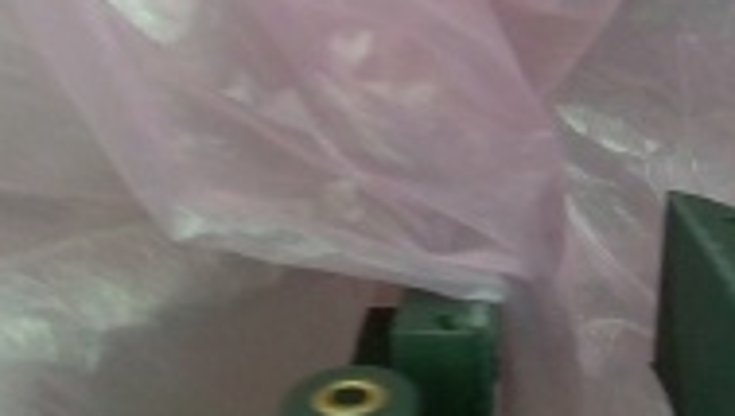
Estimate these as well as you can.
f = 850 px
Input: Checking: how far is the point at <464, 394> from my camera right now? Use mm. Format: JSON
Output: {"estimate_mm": 82}
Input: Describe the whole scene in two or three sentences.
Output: Translucent, wrinkled pink plastic sheeting fills most of the view, with shiny highlights along its folds. Dark, greenish-black hardware shows at the bottom, including a rounded part with a brass-coloured ring around a hole, and another dark piece stands at the right edge.
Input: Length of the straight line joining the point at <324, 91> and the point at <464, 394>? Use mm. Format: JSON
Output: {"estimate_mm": 53}
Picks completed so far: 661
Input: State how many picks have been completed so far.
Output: So far, 661 picks have been completed.
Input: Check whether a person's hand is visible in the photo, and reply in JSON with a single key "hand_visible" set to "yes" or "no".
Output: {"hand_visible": "no"}
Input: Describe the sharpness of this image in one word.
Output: Blurry
